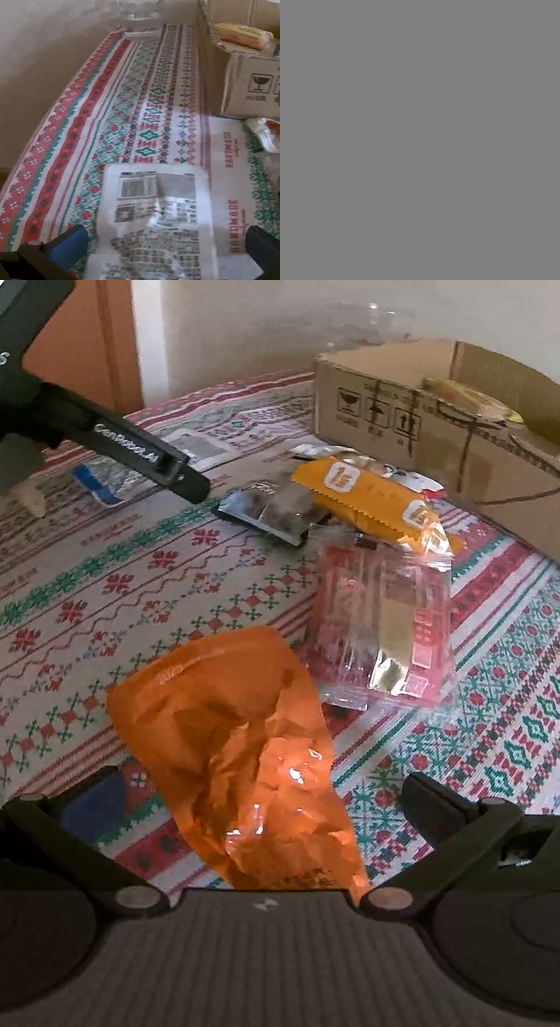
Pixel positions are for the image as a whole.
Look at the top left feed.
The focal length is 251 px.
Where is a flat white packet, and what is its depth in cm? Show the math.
Location: (160, 221)
Edge pixels: (95, 229), (213, 231)
Size in pixels = √((213 - 95)² + (231 - 229)²) = 118 px
True size ≈ 7.7 cm
Depth = focal length · true size / size in pixels = 251 · 7.7 / 118 = 16.4 cm
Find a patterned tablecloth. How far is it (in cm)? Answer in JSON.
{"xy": [89, 131], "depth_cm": 21.6}
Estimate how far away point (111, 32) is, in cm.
35.9
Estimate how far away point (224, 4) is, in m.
0.342
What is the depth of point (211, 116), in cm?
23.3
